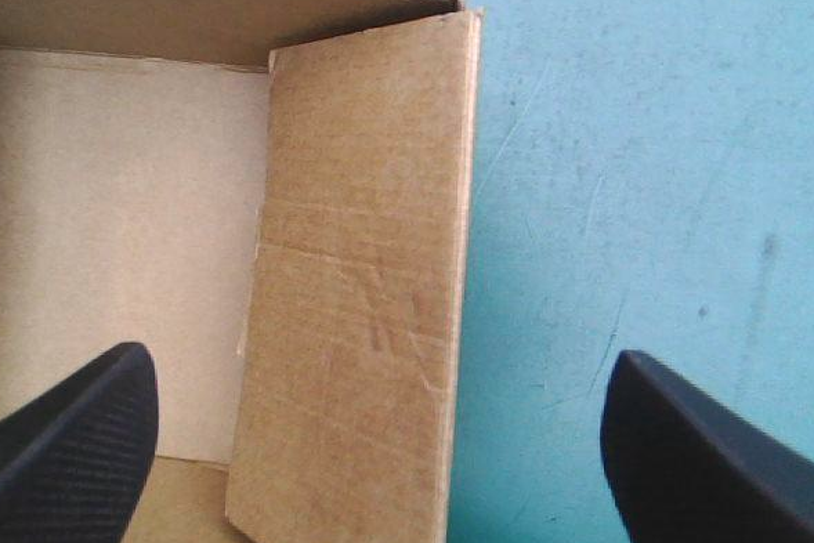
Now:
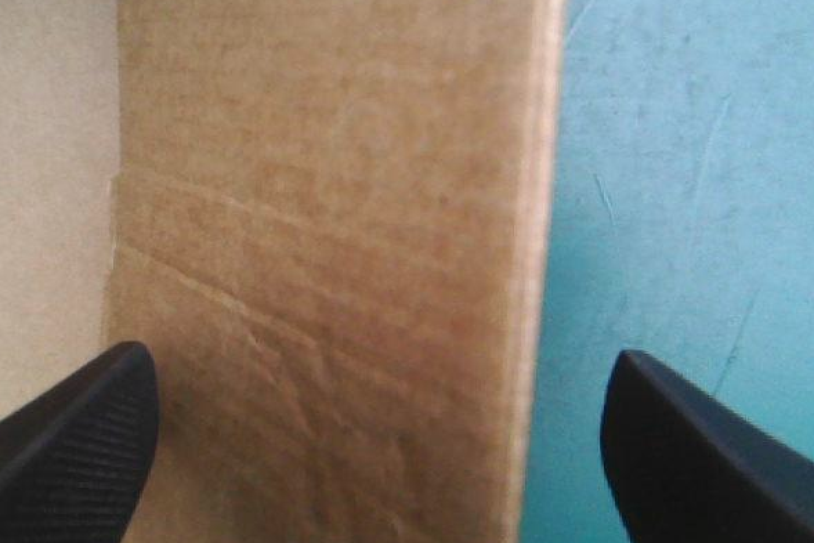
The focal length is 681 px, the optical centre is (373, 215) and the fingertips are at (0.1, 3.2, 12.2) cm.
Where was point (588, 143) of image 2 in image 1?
[520, 201]
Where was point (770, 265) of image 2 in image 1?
[633, 277]
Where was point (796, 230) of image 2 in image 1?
[647, 255]
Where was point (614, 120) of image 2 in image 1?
[535, 188]
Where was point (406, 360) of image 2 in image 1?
[415, 262]
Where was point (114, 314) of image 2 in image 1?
[256, 282]
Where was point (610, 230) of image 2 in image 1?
[535, 254]
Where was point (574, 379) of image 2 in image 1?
[516, 349]
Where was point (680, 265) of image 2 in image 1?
[578, 277]
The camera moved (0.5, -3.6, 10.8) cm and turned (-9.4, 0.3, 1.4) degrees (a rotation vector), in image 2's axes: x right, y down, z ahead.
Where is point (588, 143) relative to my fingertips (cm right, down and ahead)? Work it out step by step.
Match in image 1: (520, 201)
Lens distortion: small
With the camera's turn undone = (520, 201) rotated by (9.4, -0.3, -1.4) degrees = (517, 84)
Shift in x = 517 - 588 = -71 px
Pixels from centre = 517 - 373 = 144 px
Depth = (focal length * move right - pixels from centre * move ahead) / shift = (681 * 0.5 - 144 * 10.8) / (-71) = (340.5 - 1555.2) / (-71) = -1214.7 / (-71) = 17.1 cm
Right of the camera = (x - centre x) * depth / focal length = (588 - 373) * 17.1 / 681 = 5.4 cm
Down from the camera = (y - centre y) * depth / focal length = (143 - 215) * 17.1 / 681 = -1.8 cm
Offset = (right, down, depth) - fingertips = (5.4, -1.8, 17.1) - (0.1, 3.2, 12.2) = (5.3, -5.0, 4.9) cm
Is that point where the fingertips would close? no
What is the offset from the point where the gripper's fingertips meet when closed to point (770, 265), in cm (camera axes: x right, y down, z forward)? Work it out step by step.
Match in image 1: (633, 277)
Lens distortion: small
With the camera's turn undone = (633, 277) rotated by (9.4, -0.3, -1.4) degrees = (629, 159)
Shift in x = 629 - 770 = -141 px
Pixels from centre = 629 - 373 = 256 px
Depth = (focal length * move right - pixels from centre * move ahead) / shift = (681 * 0.5 - 256 * 10.8) / (-141) = (340.5 - 2764.8) / (-141) = -2424.3 / (-141) = 17.2 cm
Right of the camera = (x - centre x) * depth / focal length = (770 - 373) * 17.2 / 681 = 10.0 cm
Down from the camera = (y - centre y) * depth / focal length = (265 - 215) * 17.2 / 681 = 1.3 cm
Offset = (right, down, depth) - fingertips = (10.0, 1.3, 17.2) - (0.1, 3.2, 12.2) = (9.9, -1.9, 5.0) cm
Is that point where the fingertips would close? no
